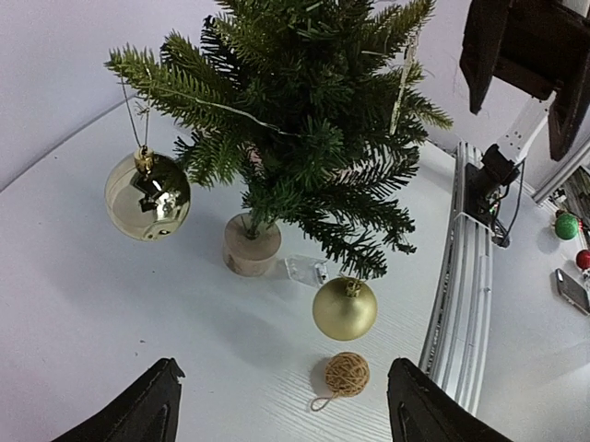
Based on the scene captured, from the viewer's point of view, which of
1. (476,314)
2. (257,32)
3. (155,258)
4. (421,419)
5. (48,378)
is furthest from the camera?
(476,314)

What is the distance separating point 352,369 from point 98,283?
336 millimetres

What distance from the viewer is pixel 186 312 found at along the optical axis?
36.5cm

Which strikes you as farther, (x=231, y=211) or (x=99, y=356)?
(x=231, y=211)

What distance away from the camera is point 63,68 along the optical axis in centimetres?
40.4

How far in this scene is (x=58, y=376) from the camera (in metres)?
0.269

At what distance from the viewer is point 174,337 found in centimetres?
34.2

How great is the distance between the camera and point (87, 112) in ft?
1.692

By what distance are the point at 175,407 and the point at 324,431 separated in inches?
12.24

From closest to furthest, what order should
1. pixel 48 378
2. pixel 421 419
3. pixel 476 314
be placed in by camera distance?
pixel 421 419 → pixel 48 378 → pixel 476 314

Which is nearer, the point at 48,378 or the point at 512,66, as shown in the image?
the point at 512,66

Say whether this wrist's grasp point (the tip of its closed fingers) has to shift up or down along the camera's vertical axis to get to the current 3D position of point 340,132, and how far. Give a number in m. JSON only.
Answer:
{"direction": "up", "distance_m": 0.098}

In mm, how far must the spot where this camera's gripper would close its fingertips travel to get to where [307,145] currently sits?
123

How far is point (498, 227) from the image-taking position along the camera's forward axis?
609mm

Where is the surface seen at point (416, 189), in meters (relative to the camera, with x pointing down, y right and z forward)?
(-0.056, 0.273, 0.624)

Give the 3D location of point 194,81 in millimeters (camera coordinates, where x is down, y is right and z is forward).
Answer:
(-69, -47, 146)

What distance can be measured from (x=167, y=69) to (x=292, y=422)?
1.204 ft

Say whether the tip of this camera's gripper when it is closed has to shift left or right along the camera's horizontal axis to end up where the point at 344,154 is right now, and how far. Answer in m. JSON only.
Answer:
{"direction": "right", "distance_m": 0.039}

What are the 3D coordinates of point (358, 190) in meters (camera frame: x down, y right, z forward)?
(-0.023, 0.063, 0.271)

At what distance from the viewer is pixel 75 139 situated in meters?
0.482

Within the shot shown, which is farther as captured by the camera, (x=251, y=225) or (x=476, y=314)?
(x=476, y=314)

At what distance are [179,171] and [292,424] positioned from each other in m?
0.309

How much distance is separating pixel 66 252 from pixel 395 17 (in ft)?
1.539

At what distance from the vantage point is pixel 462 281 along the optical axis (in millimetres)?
494

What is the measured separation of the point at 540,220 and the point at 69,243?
1086 millimetres

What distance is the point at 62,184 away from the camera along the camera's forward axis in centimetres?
42.1

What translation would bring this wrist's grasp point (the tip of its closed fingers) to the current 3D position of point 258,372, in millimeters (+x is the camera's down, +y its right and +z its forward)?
(134, -33, 250)
